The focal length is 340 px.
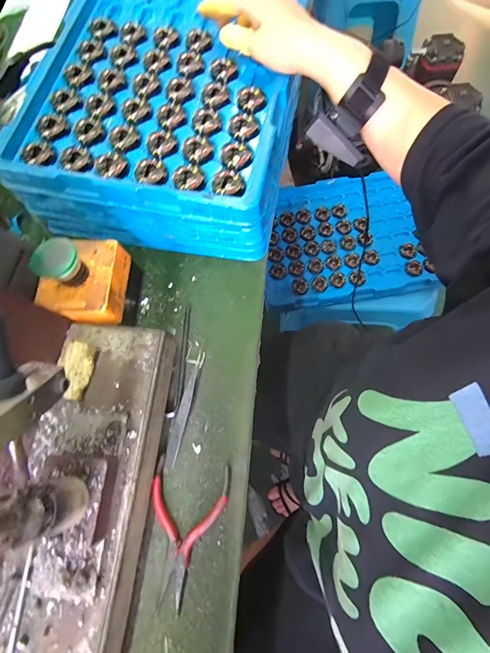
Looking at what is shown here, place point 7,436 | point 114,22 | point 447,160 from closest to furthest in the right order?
point 7,436 → point 447,160 → point 114,22

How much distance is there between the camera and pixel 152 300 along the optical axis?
390mm

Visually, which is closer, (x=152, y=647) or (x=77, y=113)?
(x=152, y=647)

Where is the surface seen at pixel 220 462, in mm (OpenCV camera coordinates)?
(-23, 132, 334)

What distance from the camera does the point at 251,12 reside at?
33.2 cm

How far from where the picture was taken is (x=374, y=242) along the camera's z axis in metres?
0.669

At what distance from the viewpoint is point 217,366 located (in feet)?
1.194

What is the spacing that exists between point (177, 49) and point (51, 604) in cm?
54.4

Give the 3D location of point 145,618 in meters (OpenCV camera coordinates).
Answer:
(-0.084, 0.252, 0.304)

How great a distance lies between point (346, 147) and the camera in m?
0.363

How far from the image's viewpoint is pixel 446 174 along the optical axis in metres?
0.292

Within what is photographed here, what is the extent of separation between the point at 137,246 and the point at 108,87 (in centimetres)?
17.3

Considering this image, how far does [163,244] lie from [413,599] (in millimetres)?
378

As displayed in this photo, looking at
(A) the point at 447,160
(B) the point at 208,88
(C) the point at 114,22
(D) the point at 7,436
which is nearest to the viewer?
(D) the point at 7,436

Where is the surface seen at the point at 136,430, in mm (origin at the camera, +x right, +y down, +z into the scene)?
(-92, 89, 299)

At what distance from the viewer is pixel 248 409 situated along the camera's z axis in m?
0.347

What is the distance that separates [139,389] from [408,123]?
1.214 ft

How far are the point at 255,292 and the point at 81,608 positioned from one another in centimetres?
30.8

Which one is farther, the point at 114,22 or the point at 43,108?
the point at 114,22

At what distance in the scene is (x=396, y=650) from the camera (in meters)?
0.197

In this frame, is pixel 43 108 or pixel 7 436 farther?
pixel 43 108

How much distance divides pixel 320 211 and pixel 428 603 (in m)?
0.656

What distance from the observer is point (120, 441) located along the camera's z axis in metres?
0.288
